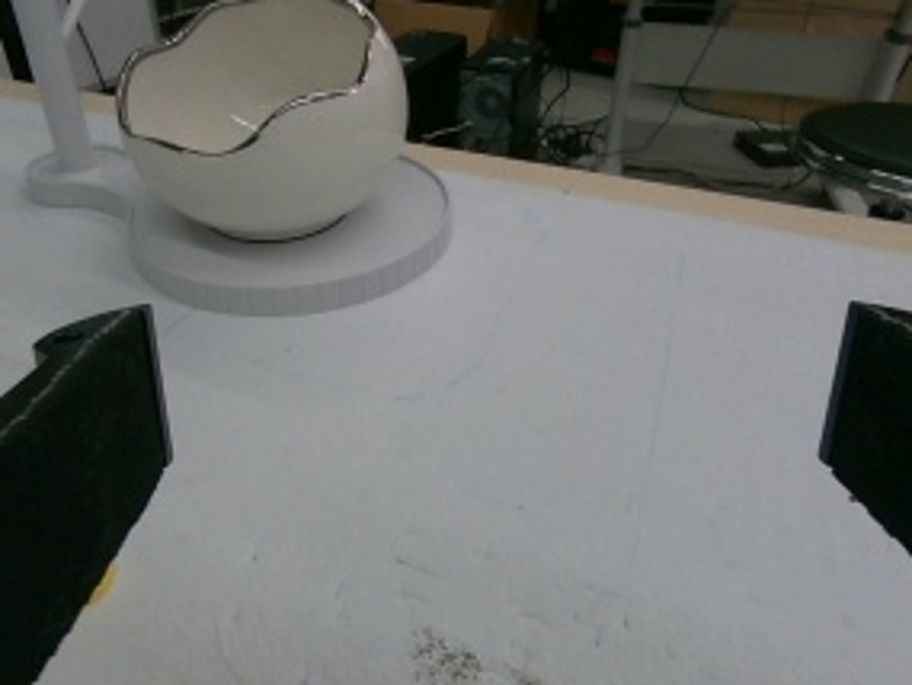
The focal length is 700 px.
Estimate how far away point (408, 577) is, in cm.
20.1
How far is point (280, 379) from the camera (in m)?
0.273
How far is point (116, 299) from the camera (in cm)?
31.9
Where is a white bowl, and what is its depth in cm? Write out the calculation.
Position in the image: (289, 168)
Endpoints: (152, 187), (390, 42)
Span in the image = sqrt((390 - 152)**2 + (187 - 42)**2) = 279 px
True span ~ 12.3 cm
Distance = focal length * true span / span in the image = 700 * 12.3 / 279 = 30.9 cm
